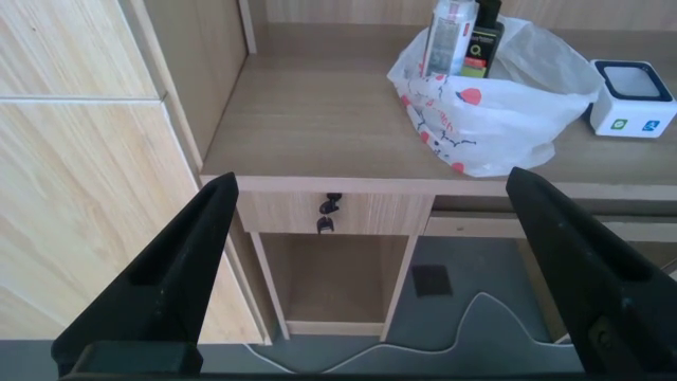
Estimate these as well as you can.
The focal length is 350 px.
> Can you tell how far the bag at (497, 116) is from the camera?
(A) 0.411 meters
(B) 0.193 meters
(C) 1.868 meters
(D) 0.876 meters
A
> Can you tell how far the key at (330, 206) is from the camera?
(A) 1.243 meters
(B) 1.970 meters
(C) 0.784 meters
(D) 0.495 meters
D
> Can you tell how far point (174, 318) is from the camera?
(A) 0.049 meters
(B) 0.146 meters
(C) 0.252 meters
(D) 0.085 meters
D
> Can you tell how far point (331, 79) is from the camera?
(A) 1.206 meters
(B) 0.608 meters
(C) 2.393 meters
B
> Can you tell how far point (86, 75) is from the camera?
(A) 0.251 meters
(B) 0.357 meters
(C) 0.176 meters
B
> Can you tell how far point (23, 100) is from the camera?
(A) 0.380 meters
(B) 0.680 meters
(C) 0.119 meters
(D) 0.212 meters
A
